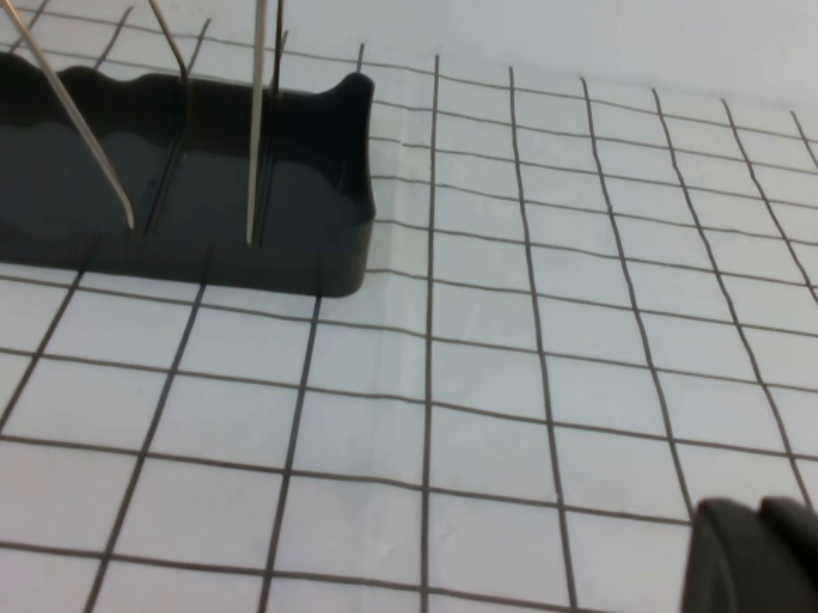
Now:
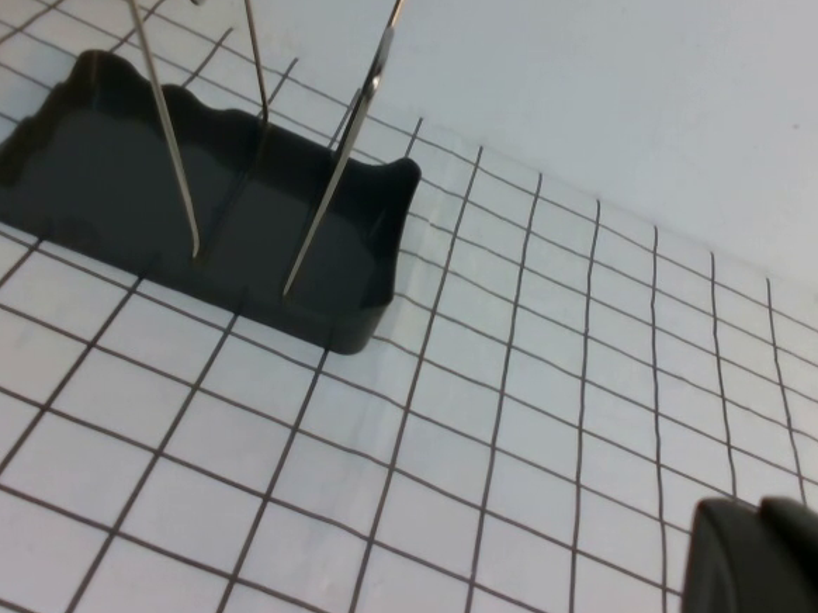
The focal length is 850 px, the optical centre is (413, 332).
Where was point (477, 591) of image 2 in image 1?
[569, 514]
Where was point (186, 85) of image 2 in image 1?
[91, 68]
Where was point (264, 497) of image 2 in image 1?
[284, 472]
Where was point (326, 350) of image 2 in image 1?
[318, 298]
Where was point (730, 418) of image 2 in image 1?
[800, 258]
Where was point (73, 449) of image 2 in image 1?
[38, 474]
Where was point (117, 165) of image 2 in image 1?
[30, 165]
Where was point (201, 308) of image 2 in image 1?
[160, 288]
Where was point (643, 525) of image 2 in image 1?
[742, 393]
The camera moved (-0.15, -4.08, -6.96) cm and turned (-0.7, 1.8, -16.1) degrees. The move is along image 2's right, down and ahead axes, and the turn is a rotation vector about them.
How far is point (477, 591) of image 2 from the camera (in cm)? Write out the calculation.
In image 1: (569, 514)
Lens distortion: small
With the camera's turn undone = (569, 514) rotated by (0.7, -1.8, 16.1) degrees = (487, 535)
Disparity in y = 535 - 591 = -56 px
Pixels from centre = 535 - 332 = 203 px
Depth = (focal length · move down - pixels from centre · move ahead) / disparity = (850 · (-4.08) - 203 · (-6.96)) / (-56) = (-3468 - (-1412.88)) / (-56) = -2055.12 / (-56) = 36.7 cm
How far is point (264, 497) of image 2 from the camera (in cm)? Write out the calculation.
In image 1: (284, 472)
Lens distortion: small
With the camera's turn undone = (284, 472) rotated by (0.7, -1.8, 16.1) degrees = (225, 417)
Disparity in y = 417 - 497 = -80 px
Pixels from centre = 417 - 332 = 85 px
Depth = (focal length · move down - pixels from centre · move ahead) / disparity = (850 · (-4.08) - 85 · (-6.96)) / (-80) = (-3468 - (-591.6)) / (-80) = -2876.4 / (-80) = 36.0 cm
